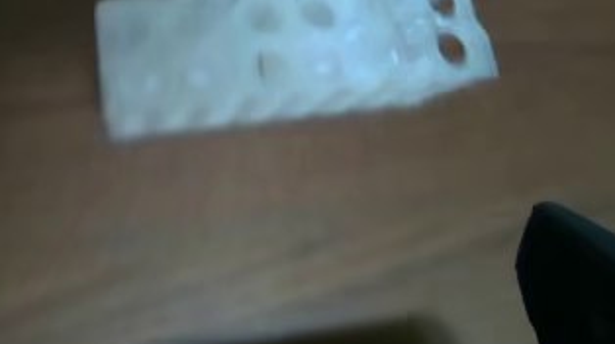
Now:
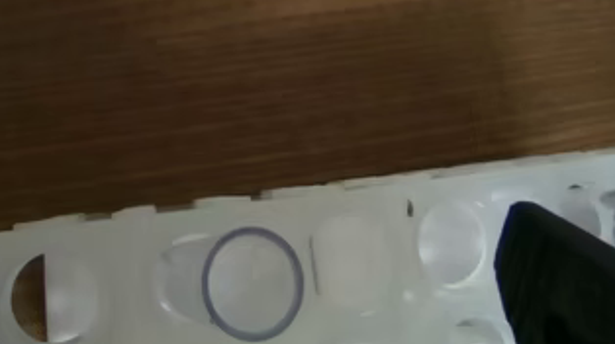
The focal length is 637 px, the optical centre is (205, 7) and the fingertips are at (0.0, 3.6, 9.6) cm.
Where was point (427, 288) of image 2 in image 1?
[307, 32]
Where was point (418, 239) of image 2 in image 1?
[301, 9]
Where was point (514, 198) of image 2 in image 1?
out of view
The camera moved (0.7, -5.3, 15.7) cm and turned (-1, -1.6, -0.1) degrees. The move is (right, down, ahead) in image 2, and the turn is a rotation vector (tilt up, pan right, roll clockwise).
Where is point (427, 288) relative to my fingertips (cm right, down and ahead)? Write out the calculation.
In image 1: (307, 32)
Lens distortion: small
With the camera's turn undone = (307, 32) rotated by (1, 1.6, 0.1) degrees = (325, 21)
Parallax in y = 21 - 288 = -267 px
Pixels from centre = 21 - 7 = 14 px
Depth = (focal length · move down - pixels from centre · move ahead) / parallax = (637 · (-5.3) - 14 · 15.7) / (-267) = (-3376.1 - 219.8) / (-267) = -3595.9 / (-267) = 13.5 cm
Right of the camera = (x - centre x) · depth / focal length = (427 - 205) · 13.5 / 637 = 4.7 cm
Down from the camera = (y - centre y) · depth / focal length = (288 - 7) · 13.5 / 637 = 6.0 cm
From the fingertips = (right, down, depth) - fingertips = (4.7, 6.0, 13.5) - (0.0, 3.6, 9.6) = (4.7, 2.4, 3.9) cm
Would the fingertips close on that exact spot? no
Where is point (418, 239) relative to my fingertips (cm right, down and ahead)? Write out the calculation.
In image 1: (301, 9)
Lens distortion: small
With the camera's turn undone = (301, 9) rotated by (1, 1.6, 0.1) degrees = (319, -2)
Parallax in y = -2 - 239 = -241 px
Pixels from centre = -2 - 7 = -9 px
Depth = (focal length · move down - pixels from centre · move ahead) / parallax = (637 · (-5.3) - (-9) · 15.7) / (-241) = (-3376.1 - (-141.3)) / (-241) = -3234.8 / (-241) = 13.4 cm
Right of the camera = (x - centre x) · depth / focal length = (418 - 205) · 13.4 / 637 = 4.5 cm
Down from the camera = (y - centre y) · depth / focal length = (239 - 7) · 13.4 / 637 = 4.9 cm
From the fingertips = (right, down, depth) - fingertips = (4.5, 4.9, 13.4) - (0.0, 3.6, 9.6) = (4.5, 1.3, 3.8) cm
Would the fingertips close on that exact spot? no
